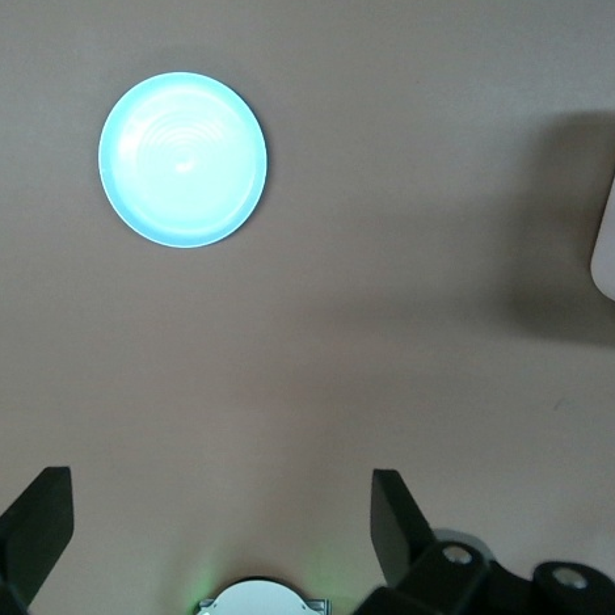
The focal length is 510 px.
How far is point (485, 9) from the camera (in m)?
0.512
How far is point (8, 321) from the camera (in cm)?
63.1
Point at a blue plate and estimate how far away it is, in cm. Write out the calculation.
Pixel: (180, 150)
Endpoints: (121, 98), (244, 221)
Span in the image = sqrt((244 - 121)^2 + (221 - 98)^2) = 174 px
Actual span: about 18.3 cm
Depth = focal length * actual span / span in the image = 510 * 18.3 / 174 = 53.6 cm
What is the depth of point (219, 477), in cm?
67.6
